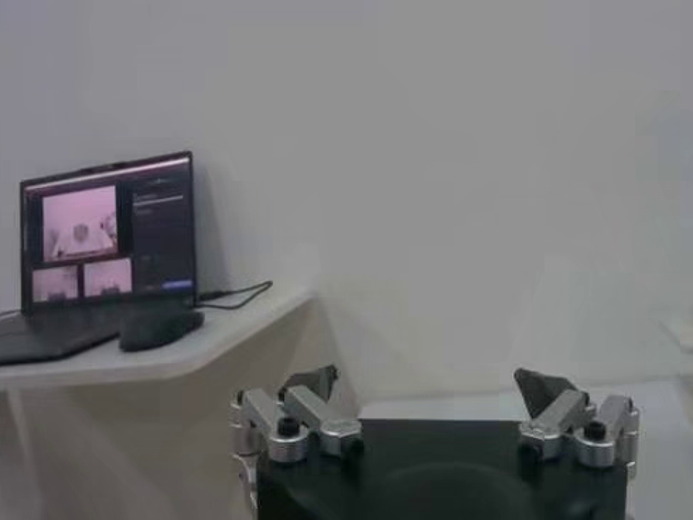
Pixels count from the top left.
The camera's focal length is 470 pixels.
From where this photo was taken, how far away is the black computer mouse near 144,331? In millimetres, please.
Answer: 521
